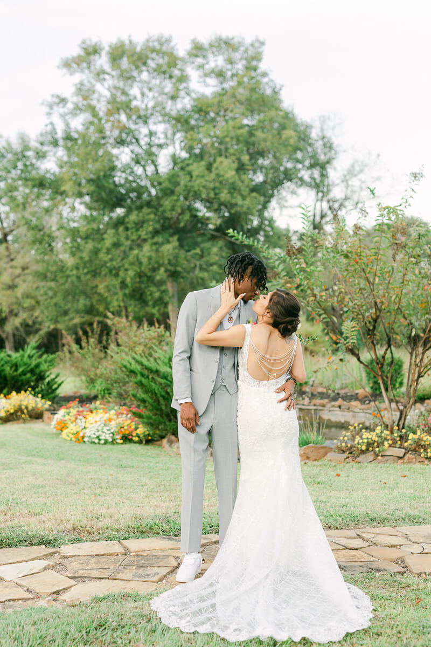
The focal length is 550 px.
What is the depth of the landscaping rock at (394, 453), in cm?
688.7
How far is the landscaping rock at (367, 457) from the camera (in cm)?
691.8
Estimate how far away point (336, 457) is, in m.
7.070
